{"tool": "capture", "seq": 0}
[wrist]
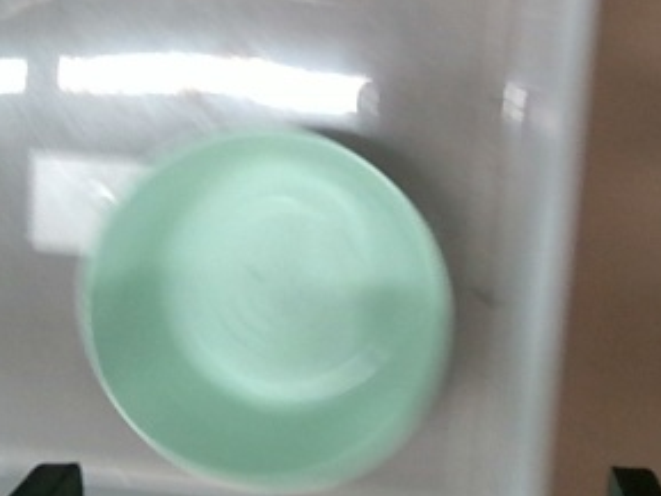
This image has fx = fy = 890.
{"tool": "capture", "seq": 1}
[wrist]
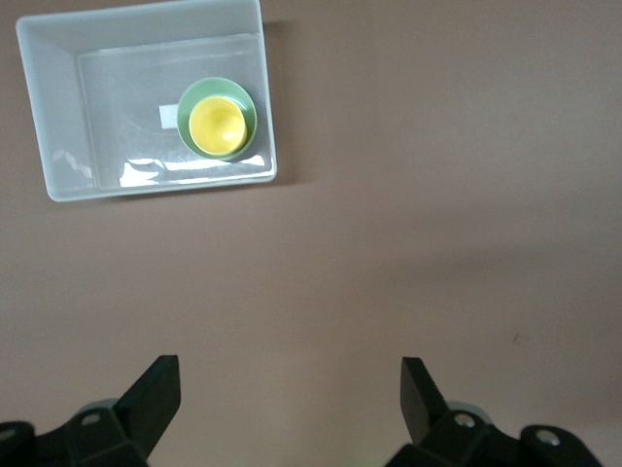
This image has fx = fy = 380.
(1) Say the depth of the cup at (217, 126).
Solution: 0.527 m
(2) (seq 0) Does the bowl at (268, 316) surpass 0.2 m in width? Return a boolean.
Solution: false
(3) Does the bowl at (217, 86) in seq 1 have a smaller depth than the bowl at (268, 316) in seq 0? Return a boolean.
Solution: false
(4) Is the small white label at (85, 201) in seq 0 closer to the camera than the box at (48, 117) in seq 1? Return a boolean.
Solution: true
